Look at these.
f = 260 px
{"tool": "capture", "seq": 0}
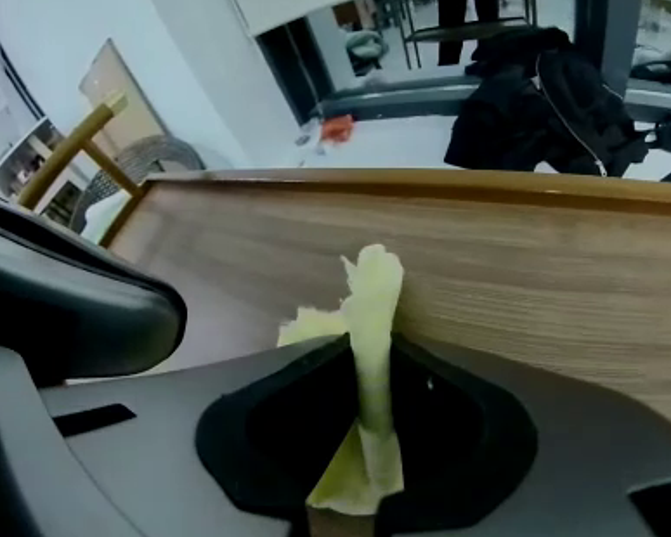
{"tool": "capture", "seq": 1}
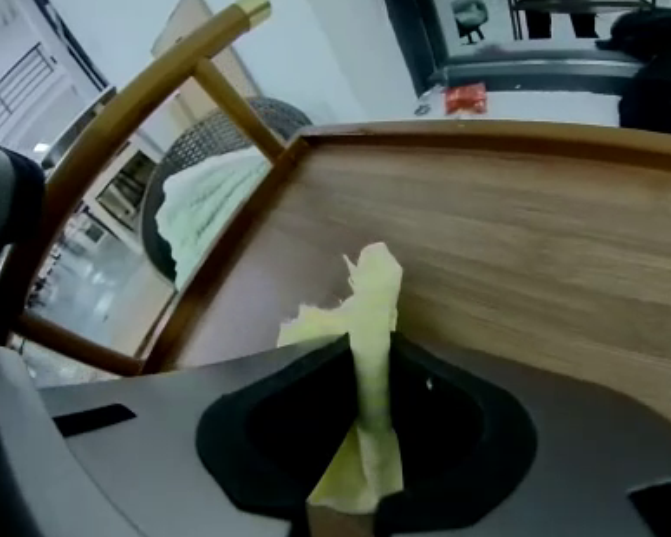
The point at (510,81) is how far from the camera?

47.5 centimetres

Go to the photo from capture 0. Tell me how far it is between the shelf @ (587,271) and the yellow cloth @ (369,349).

10.0 centimetres

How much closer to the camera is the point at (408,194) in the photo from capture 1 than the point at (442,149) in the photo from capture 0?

40.8 centimetres

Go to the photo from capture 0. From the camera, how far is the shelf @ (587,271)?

8.7 centimetres

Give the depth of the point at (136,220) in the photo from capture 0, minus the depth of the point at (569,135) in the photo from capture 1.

23.1 centimetres

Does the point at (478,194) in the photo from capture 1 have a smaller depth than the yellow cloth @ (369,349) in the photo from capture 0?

No

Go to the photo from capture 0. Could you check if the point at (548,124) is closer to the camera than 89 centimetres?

Yes

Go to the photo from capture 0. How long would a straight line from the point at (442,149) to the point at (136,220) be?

62.2 centimetres

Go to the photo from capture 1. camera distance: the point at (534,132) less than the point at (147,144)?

Yes

